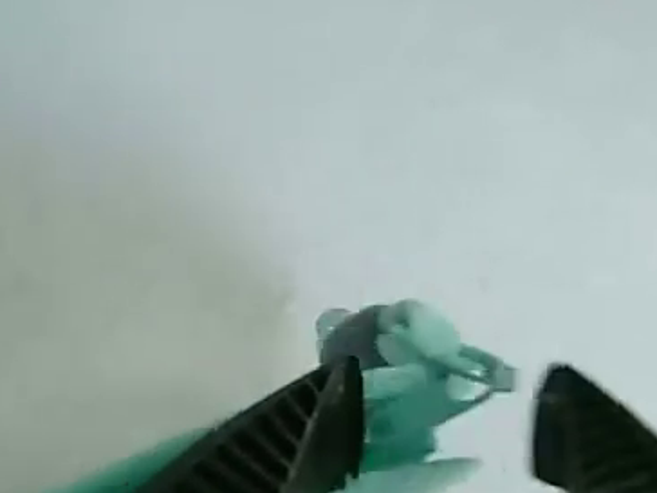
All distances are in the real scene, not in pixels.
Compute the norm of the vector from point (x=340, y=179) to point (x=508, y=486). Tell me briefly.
~152 mm
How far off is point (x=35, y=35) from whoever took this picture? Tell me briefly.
Its depth is about 373 mm.
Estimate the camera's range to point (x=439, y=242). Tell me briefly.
The camera is 363 mm from point (x=439, y=242).
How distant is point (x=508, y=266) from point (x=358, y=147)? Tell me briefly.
It comes to 88 mm.
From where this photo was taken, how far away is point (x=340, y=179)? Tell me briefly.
367 mm from the camera.
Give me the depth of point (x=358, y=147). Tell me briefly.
Depth: 373 mm.
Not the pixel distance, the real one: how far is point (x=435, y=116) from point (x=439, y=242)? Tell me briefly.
Around 63 mm, point to point.
